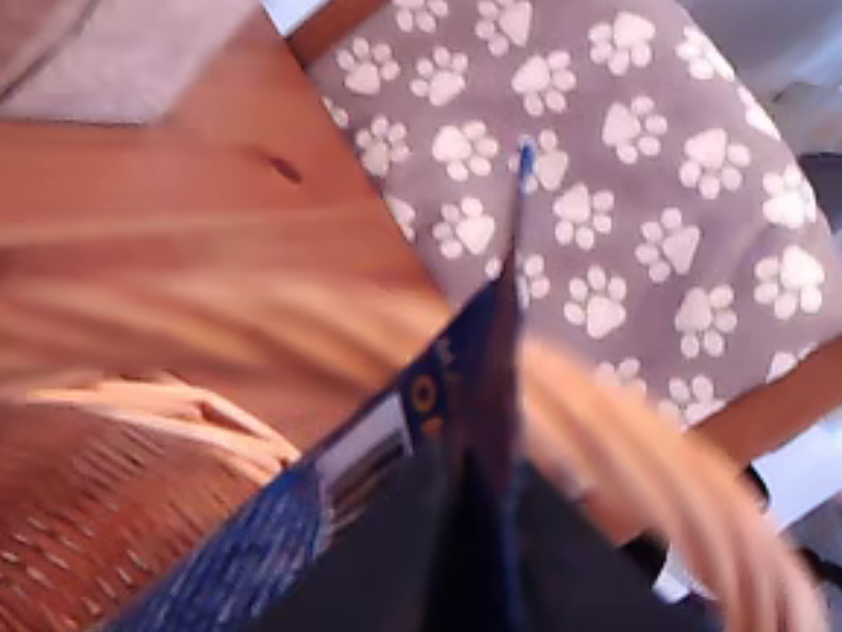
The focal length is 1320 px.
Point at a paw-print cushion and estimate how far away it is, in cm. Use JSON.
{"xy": [682, 264], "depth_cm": 62.1}
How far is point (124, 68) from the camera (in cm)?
53.3
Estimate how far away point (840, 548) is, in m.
2.564
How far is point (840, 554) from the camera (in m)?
2.547
